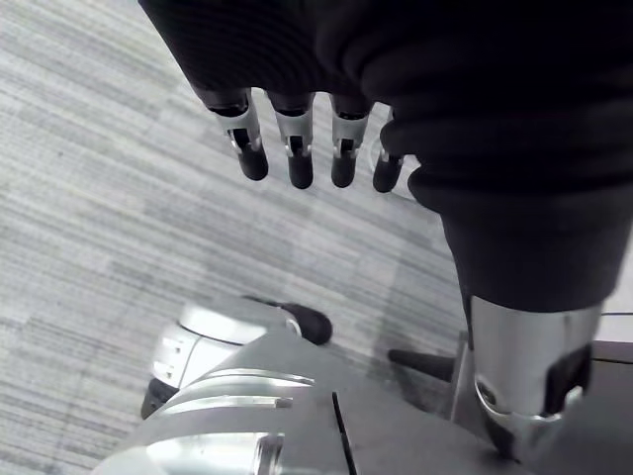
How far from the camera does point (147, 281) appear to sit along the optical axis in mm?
525

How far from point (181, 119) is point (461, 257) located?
0.681 metres

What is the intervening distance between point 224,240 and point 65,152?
313mm

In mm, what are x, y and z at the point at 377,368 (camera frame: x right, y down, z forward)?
(105, 247, 610)

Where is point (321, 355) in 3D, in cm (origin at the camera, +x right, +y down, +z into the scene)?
(-0.3, 6.9, 18.9)

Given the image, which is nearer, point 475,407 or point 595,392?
point 595,392

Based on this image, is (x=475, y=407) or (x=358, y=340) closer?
(x=475, y=407)

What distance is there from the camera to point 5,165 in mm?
499

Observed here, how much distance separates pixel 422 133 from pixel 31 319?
65.0cm

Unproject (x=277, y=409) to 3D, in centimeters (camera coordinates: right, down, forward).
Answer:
(-1.7, 5.8, 10.7)

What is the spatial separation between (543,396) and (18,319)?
0.666 meters

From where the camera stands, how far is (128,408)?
479mm

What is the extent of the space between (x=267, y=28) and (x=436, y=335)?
2.274ft

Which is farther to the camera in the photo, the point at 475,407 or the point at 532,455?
the point at 475,407

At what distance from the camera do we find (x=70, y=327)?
0.480 m

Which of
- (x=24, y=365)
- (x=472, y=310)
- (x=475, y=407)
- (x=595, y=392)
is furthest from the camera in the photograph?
(x=24, y=365)

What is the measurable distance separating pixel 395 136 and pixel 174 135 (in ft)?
2.129

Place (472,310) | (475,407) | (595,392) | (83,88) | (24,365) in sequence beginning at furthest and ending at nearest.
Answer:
(83,88) → (24,365) → (475,407) → (595,392) → (472,310)

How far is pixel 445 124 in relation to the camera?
0.048m

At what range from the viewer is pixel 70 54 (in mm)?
567

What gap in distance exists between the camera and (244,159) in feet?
0.519

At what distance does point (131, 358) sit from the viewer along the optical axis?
1.624 feet

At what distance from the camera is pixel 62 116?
54.1 cm
